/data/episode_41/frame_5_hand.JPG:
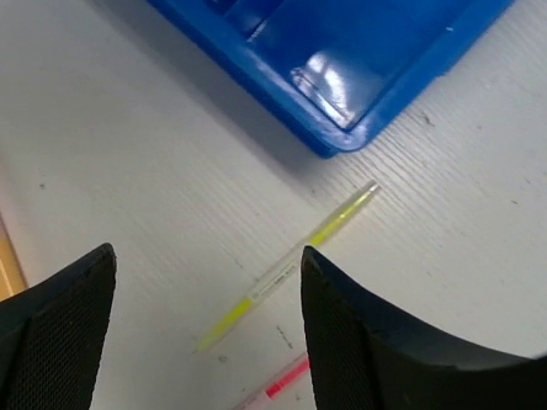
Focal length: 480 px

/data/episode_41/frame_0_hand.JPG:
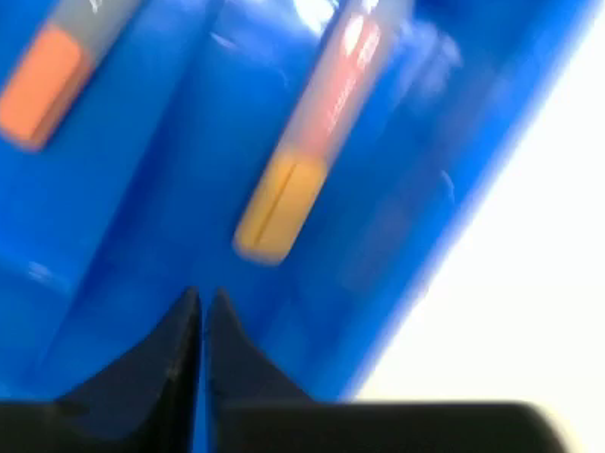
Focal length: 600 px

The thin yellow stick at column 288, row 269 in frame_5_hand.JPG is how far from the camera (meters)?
0.293 meters
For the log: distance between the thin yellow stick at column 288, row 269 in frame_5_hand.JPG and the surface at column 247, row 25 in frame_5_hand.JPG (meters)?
0.144 meters
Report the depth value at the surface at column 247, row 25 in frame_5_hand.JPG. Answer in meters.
0.273 meters
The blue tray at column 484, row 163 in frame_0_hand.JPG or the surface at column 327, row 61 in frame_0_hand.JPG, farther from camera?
the surface at column 327, row 61 in frame_0_hand.JPG
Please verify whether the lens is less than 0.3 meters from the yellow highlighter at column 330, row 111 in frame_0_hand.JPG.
yep
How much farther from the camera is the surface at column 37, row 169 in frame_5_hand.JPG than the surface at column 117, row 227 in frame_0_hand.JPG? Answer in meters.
0.051 meters
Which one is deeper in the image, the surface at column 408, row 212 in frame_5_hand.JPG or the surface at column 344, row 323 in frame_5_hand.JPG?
the surface at column 408, row 212 in frame_5_hand.JPG
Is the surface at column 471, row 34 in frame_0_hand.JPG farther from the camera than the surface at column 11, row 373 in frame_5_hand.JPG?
yep
